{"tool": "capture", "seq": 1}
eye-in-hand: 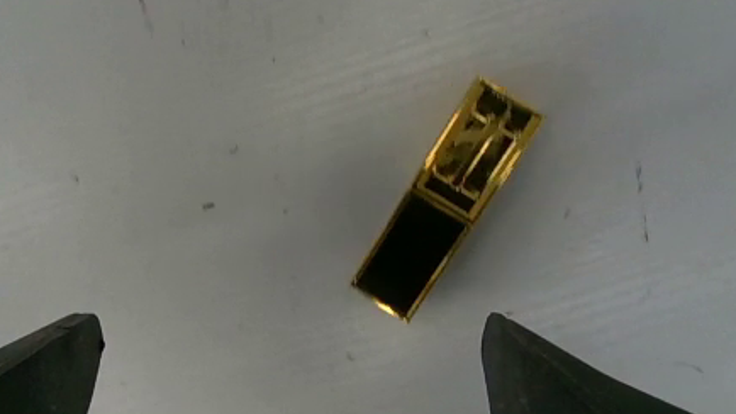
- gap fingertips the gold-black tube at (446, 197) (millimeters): 75
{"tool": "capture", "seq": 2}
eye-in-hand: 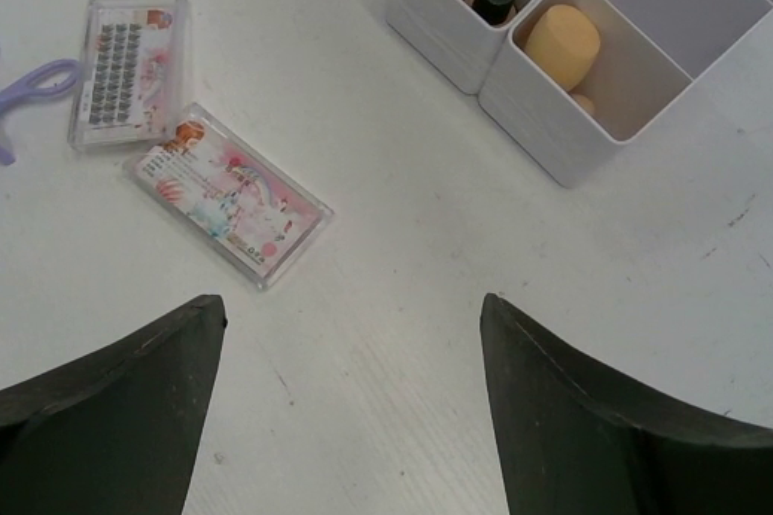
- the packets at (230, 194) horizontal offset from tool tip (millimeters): left by 82
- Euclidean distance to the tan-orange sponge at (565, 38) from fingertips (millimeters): 248
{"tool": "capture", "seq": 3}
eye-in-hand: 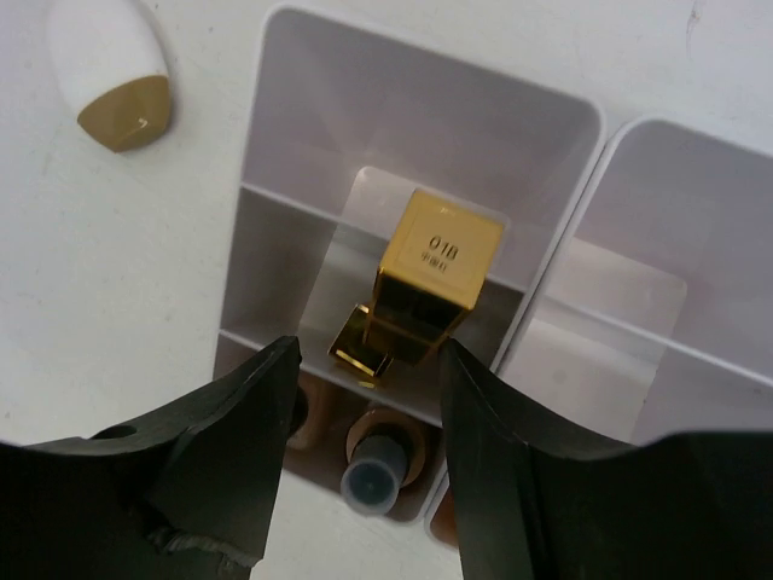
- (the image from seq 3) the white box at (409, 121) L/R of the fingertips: right
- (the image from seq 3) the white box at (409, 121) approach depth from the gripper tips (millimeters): 68
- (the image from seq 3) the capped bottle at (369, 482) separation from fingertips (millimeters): 45
